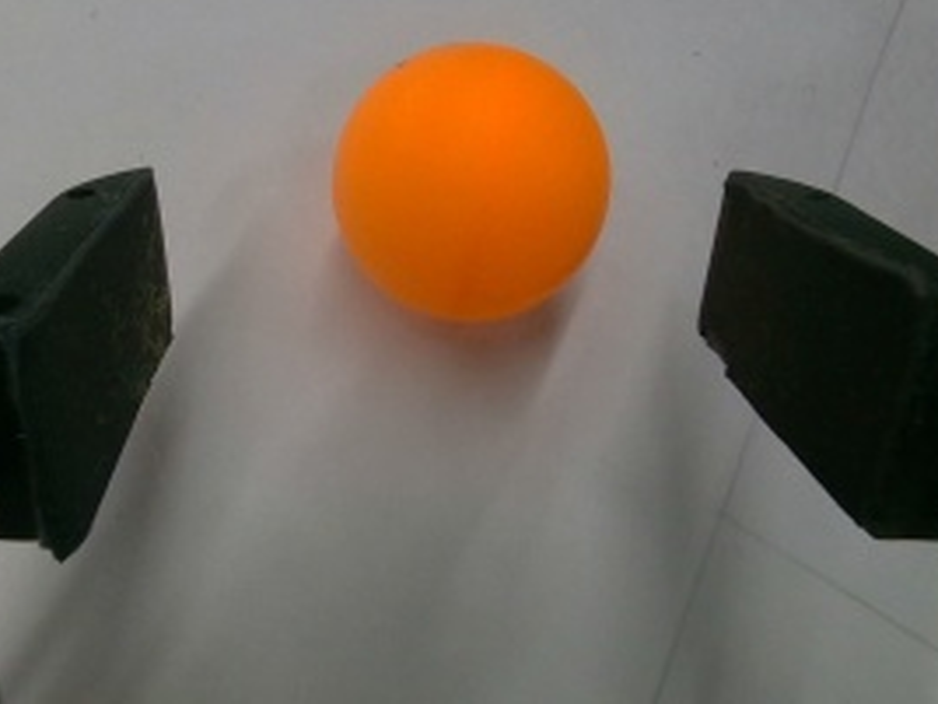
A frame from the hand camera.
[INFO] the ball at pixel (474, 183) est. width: 0.04 metres
